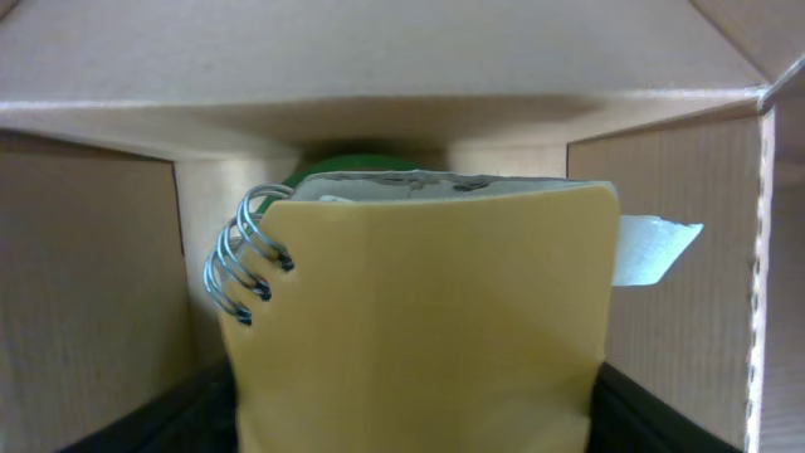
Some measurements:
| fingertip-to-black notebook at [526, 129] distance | Not in this picture. |
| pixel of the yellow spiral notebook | [415, 329] |
